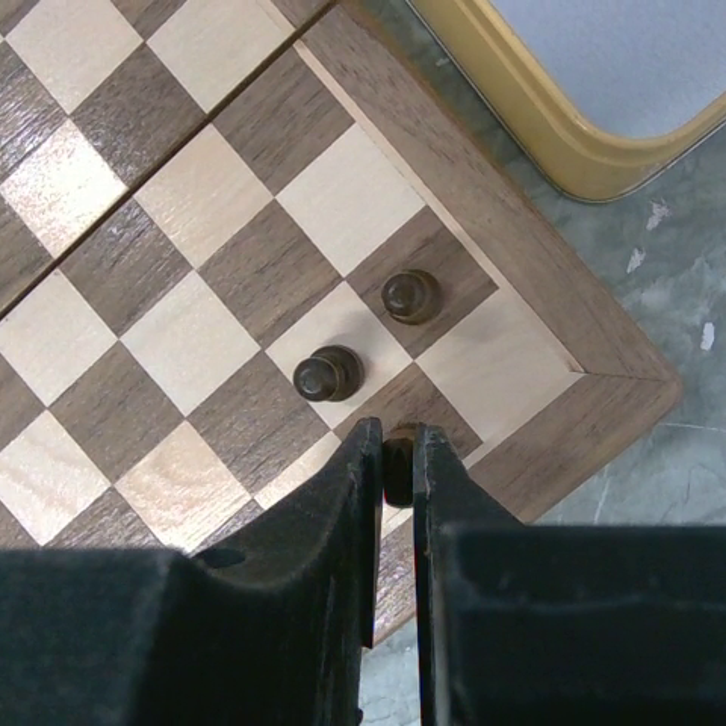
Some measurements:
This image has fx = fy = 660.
[request] Which one is the hand closer to, the board at <108, 427> or the dark brown pawn at <330, 371>?
[reply] The dark brown pawn
